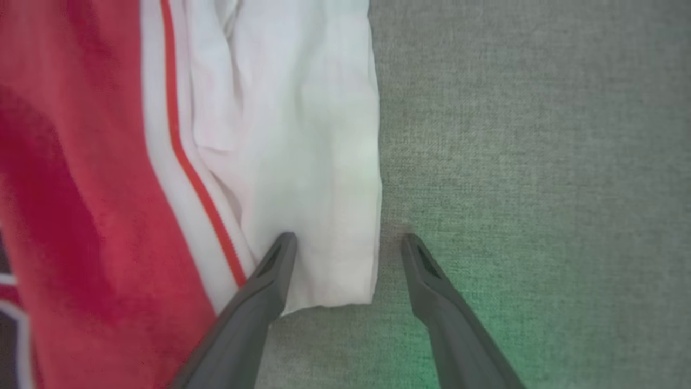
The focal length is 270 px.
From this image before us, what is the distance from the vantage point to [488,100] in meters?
0.10

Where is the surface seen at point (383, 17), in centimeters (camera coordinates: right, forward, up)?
(1.4, 10.4, 7.7)

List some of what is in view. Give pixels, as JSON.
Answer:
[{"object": "white sleeve", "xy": [303, 162]}]

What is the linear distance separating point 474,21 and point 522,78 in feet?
0.09

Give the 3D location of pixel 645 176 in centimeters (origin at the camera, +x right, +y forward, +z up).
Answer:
(9.7, 8.2, 1.2)

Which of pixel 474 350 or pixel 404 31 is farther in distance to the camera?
pixel 404 31

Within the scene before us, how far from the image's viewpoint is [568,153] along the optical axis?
0.09 m

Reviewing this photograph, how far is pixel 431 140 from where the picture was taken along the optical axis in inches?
3.83

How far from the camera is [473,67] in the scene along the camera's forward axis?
9.6cm

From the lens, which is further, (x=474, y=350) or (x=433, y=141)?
(x=433, y=141)

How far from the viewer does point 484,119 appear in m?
0.10

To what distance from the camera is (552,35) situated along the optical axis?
0.09 metres

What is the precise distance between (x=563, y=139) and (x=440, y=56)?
5.2cm

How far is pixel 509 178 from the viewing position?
0.301 ft

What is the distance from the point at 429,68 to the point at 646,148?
7.6 cm

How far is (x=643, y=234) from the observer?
0.268 ft

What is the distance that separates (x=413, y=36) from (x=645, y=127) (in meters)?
0.09
